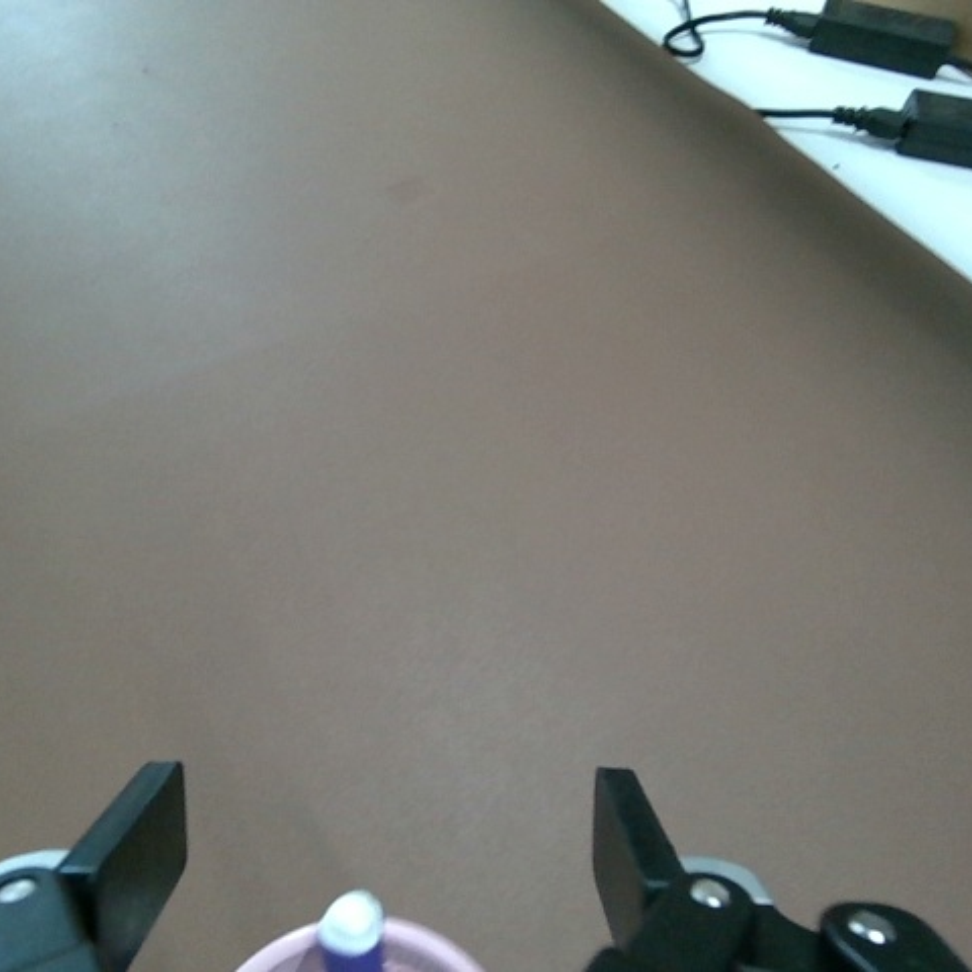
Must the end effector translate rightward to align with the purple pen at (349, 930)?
no
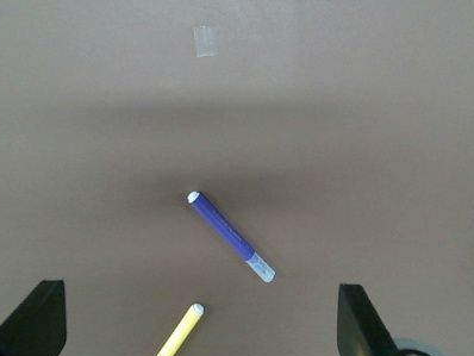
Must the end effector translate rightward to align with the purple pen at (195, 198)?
no
